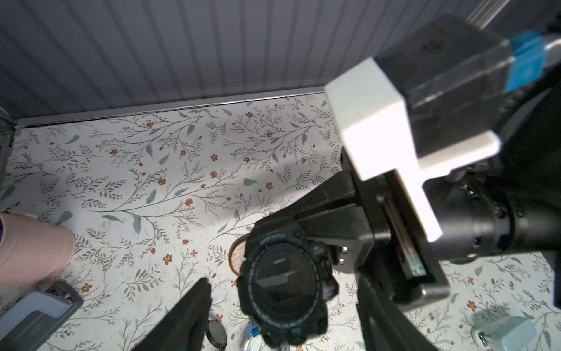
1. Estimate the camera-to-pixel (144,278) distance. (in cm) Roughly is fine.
about 34 cm
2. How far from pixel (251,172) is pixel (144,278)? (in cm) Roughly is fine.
about 27 cm
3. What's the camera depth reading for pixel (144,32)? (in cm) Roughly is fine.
about 36 cm
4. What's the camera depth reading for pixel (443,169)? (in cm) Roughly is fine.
about 7 cm
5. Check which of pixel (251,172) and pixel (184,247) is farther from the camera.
pixel (251,172)
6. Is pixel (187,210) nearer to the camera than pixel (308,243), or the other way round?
pixel (308,243)
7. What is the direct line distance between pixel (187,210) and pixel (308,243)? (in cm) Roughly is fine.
about 36 cm
